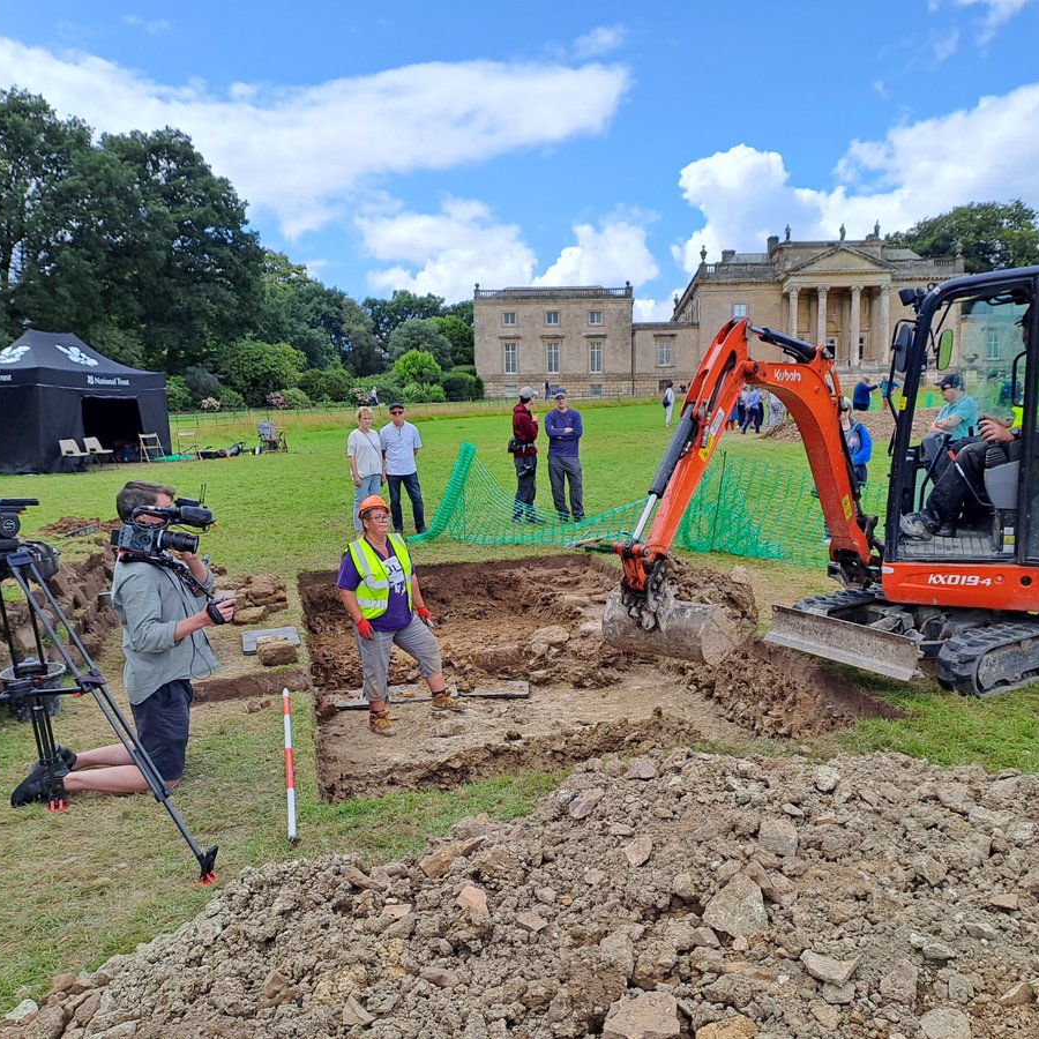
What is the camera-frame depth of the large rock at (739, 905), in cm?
306.8
